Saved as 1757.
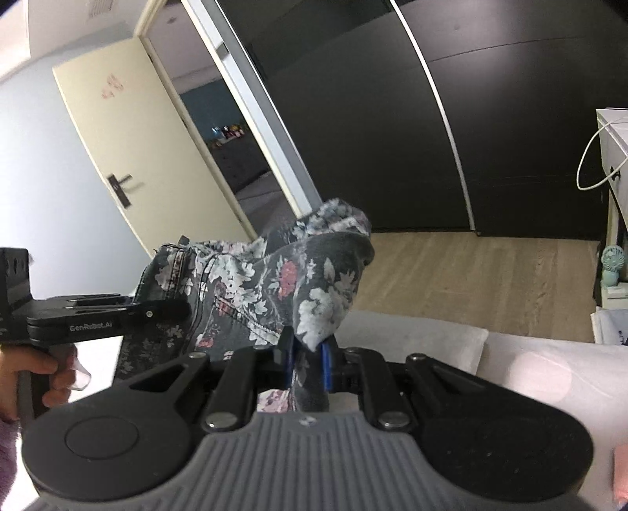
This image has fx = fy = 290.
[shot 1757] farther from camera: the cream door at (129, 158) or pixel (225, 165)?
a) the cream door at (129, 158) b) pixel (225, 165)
b
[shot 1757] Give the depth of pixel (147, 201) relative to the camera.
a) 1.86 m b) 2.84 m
a
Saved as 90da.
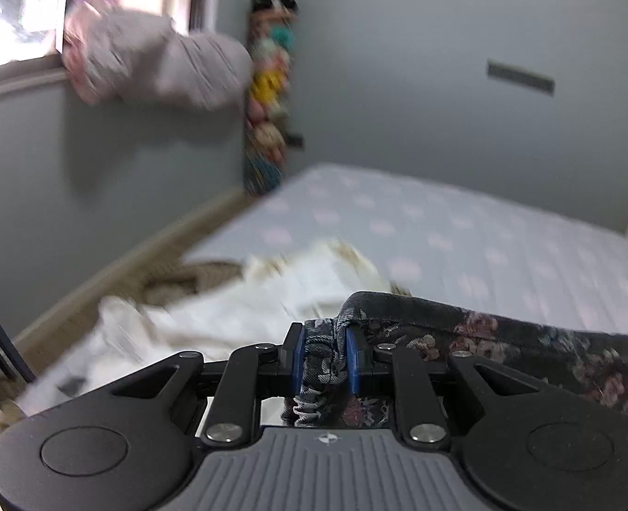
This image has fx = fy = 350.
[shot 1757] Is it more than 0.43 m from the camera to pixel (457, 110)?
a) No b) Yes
b
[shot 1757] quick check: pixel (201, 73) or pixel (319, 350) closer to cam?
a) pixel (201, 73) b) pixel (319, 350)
b
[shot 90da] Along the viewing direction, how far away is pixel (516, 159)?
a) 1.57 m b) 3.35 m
a
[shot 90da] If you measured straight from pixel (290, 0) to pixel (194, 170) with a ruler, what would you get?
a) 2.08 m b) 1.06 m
b
